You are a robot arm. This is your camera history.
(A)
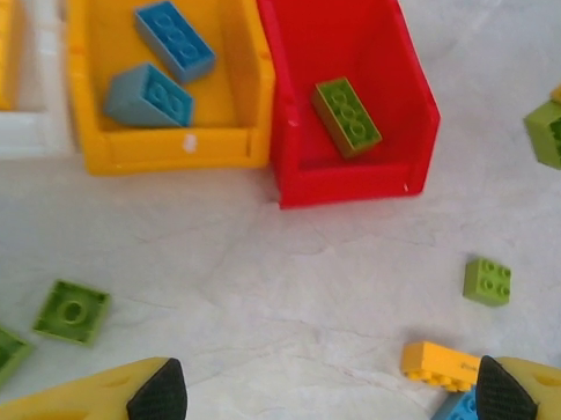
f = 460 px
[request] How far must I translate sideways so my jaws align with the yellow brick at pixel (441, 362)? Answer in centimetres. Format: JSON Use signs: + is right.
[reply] {"right_cm": 7.9}
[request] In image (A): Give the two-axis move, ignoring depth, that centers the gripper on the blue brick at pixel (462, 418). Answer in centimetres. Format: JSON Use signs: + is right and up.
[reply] {"right_cm": 9.3, "up_cm": -19.5}
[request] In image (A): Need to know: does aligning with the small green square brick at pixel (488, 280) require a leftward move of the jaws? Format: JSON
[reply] {"result": false}
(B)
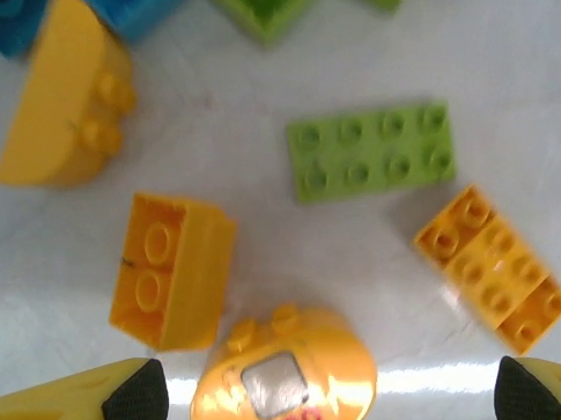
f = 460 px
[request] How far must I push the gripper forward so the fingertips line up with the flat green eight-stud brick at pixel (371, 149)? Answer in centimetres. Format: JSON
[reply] {"result_cm": 9.8}
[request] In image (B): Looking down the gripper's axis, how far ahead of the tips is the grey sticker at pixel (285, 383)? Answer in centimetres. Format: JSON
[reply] {"result_cm": 4.1}
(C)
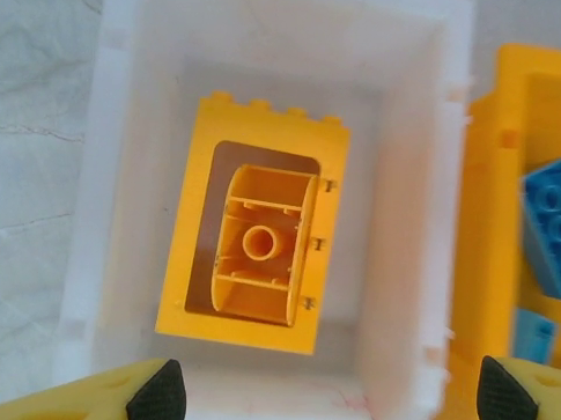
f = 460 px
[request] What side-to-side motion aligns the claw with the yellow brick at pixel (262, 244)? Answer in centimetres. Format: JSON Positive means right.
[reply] {"right_cm": -2.6}
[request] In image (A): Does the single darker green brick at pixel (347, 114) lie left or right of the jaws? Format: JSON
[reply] {"result": "right"}
